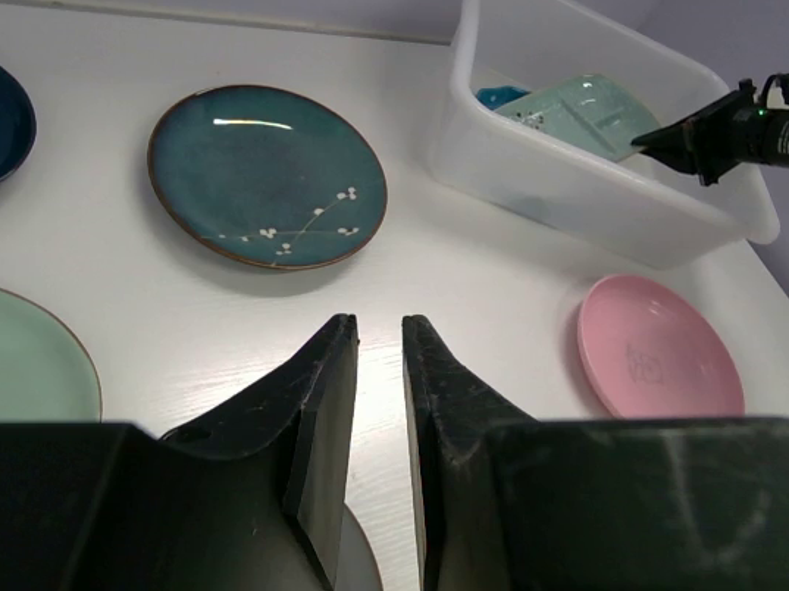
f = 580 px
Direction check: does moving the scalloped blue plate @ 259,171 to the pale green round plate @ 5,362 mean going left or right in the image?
Left

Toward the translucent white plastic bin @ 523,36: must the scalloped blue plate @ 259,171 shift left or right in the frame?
Right

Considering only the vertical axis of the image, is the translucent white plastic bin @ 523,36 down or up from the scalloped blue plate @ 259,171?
Up

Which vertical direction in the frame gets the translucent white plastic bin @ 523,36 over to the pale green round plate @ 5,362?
Down

